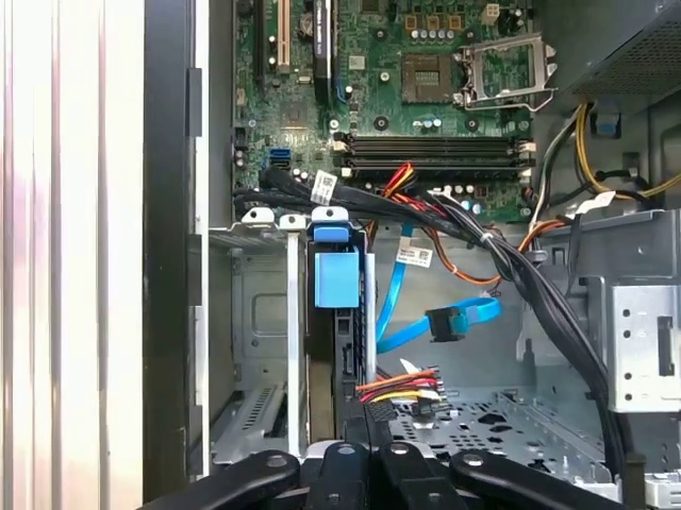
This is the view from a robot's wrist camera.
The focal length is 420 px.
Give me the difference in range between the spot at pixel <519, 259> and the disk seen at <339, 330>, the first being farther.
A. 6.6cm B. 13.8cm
A

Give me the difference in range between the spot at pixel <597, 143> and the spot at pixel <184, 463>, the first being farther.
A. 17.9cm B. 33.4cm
A

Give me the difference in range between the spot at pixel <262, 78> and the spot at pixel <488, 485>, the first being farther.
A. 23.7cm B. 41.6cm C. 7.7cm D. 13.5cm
A

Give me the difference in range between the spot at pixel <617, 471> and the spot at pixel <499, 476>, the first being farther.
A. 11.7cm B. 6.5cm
A

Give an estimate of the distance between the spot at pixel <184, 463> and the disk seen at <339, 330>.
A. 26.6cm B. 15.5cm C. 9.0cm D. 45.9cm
C

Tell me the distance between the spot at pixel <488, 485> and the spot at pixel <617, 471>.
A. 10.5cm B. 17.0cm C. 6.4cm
B

